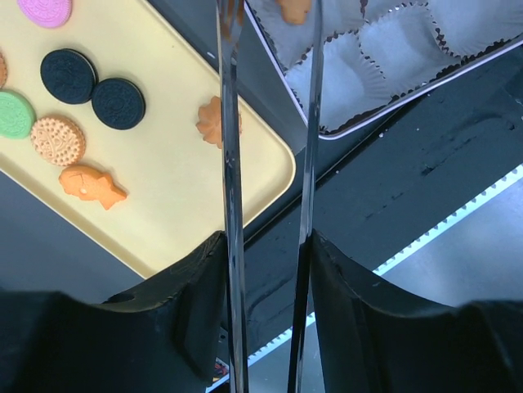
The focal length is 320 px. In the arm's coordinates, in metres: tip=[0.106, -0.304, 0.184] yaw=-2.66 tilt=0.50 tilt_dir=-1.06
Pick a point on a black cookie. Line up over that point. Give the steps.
Black cookie: at (68, 74)
Spot straight below the gripper: (272, 153)
Error right in the image ~ -0.177 m
Error up in the image ~ 0.074 m
Image right, in the arm's axes = (cos(yaw), sin(yaw)) = (cos(-2.66), sin(-2.66)) = (-0.886, -0.463)
Image up, in the arm's axes = (-sin(yaw), cos(yaw)) = (0.463, -0.886)
Move = error right * image right + error up * image up = -0.177 * (-0.886, -0.463) + 0.074 * (0.463, -0.886) = (0.191, 0.016) m
Target = tip + move = (0.106, -0.304) + (0.191, 0.016) = (0.297, -0.288) m
Distance to move = sqrt(0.191**2 + 0.016**2) = 0.192 m
Lined up already (within 0.02 m)? 0.192 >= 0.02, so no
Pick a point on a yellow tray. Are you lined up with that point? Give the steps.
Yellow tray: at (167, 169)
Spot straight below the gripper: (272, 153)
Error right in the image ~ -0.105 m
Error up in the image ~ -0.016 m
Image right, in the arm's axes = (cos(yaw), sin(yaw)) = (cos(-2.66), sin(-2.66)) = (-0.886, -0.463)
Image up, in the arm's axes = (-sin(yaw), cos(yaw)) = (0.463, -0.886)
Move = error right * image right + error up * image up = -0.105 * (-0.886, -0.463) + (-0.016) * (0.463, -0.886) = (0.086, 0.063) m
Target = tip + move = (0.106, -0.304) + (0.086, 0.063) = (0.192, -0.241) m
Distance to move = sqrt(0.086**2 + 0.063**2) = 0.107 m
Lined up (within 0.02 m)? 0.107 >= 0.02, so no
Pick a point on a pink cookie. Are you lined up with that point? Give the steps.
Pink cookie: at (50, 14)
Spot straight below the gripper: (272, 153)
Error right in the image ~ -0.183 m
Error up in the image ~ 0.120 m
Image right, in the arm's axes = (cos(yaw), sin(yaw)) = (cos(-2.66), sin(-2.66)) = (-0.886, -0.463)
Image up, in the arm's axes = (-sin(yaw), cos(yaw)) = (0.463, -0.886)
Move = error right * image right + error up * image up = -0.183 * (-0.886, -0.463) + 0.120 * (0.463, -0.886) = (0.218, -0.022) m
Target = tip + move = (0.106, -0.304) + (0.218, -0.022) = (0.324, -0.326) m
Distance to move = sqrt(0.218**2 + (-0.022)**2) = 0.219 m
Lined up (within 0.02 m)? 0.219 >= 0.02, so no
